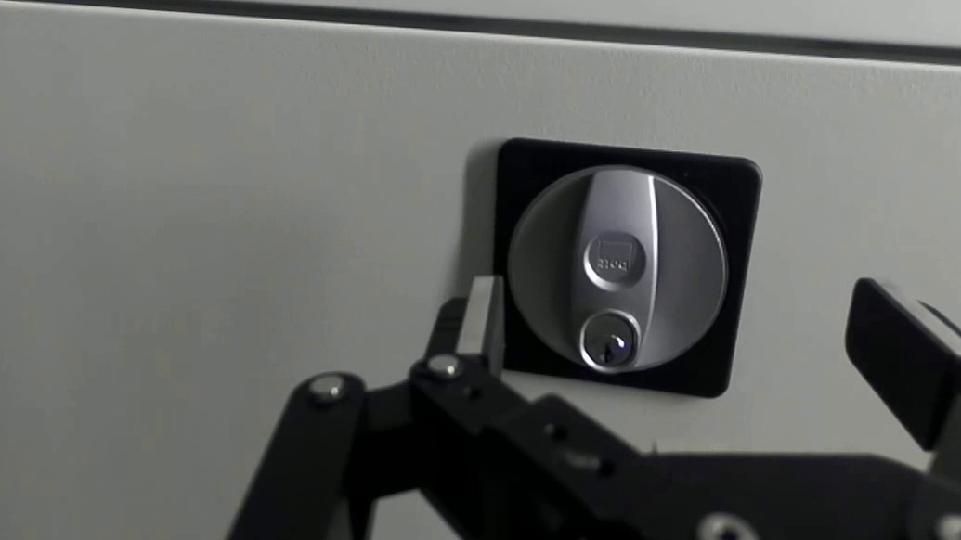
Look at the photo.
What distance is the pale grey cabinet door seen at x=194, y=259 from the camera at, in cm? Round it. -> 26
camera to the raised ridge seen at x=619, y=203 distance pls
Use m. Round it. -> 0.22
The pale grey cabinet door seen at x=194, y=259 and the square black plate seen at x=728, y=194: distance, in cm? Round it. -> 21
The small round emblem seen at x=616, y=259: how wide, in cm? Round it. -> 2
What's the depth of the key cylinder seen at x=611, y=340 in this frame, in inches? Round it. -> 9
